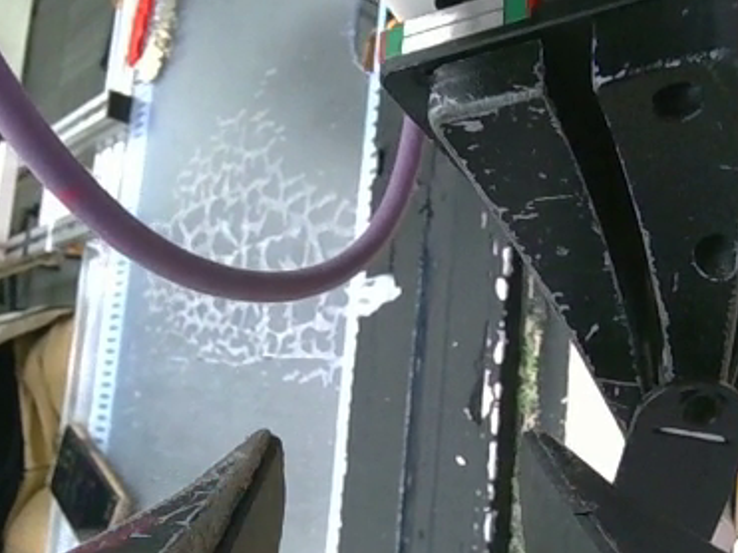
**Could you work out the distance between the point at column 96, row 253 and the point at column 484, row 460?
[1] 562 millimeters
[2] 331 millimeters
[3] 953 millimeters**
[1]

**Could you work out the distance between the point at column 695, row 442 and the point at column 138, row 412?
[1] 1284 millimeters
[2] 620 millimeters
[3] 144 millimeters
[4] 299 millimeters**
[2]

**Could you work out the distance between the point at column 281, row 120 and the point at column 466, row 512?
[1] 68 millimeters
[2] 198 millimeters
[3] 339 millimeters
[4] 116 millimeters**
[3]

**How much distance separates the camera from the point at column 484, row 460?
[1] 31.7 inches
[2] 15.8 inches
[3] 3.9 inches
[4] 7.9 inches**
[2]

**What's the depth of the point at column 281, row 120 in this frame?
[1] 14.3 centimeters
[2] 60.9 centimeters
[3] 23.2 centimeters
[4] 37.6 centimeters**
[2]

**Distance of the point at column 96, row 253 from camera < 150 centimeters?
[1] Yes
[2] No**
[1]

